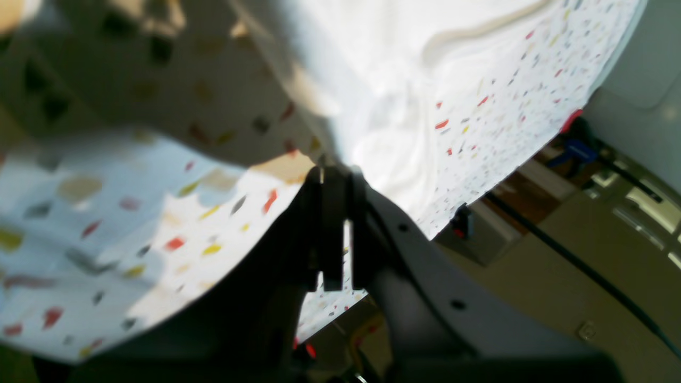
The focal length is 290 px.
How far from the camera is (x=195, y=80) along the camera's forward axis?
0.361 feet

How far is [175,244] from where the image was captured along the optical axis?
0.518 ft

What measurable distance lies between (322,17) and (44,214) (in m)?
0.130

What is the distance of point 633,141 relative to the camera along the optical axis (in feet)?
1.778

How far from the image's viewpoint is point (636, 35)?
1.524 ft

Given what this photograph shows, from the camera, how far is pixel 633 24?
42.3 centimetres

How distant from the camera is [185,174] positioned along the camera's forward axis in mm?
133

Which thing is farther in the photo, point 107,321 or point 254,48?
point 107,321

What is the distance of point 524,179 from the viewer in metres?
1.614

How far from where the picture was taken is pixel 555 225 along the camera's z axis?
149.1 centimetres

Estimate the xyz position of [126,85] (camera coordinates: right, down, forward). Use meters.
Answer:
(-0.072, -0.036, 0.097)

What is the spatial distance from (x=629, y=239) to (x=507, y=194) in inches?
24.14

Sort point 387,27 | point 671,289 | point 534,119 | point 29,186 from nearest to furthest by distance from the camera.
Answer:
1. point 29,186
2. point 387,27
3. point 534,119
4. point 671,289

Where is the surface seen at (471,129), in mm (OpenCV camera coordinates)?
(136, -66, 304)

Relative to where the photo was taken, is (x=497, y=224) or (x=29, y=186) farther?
(x=497, y=224)

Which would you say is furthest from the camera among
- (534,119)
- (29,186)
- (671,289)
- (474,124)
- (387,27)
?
(671,289)

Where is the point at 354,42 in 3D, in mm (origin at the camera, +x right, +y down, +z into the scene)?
(6, -69, 134)

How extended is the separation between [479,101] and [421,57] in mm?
132

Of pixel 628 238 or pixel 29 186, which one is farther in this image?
pixel 628 238

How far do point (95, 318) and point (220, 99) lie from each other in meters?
0.137

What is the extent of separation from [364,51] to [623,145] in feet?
2.226

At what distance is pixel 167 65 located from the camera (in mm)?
101

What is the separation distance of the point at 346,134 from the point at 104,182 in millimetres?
119
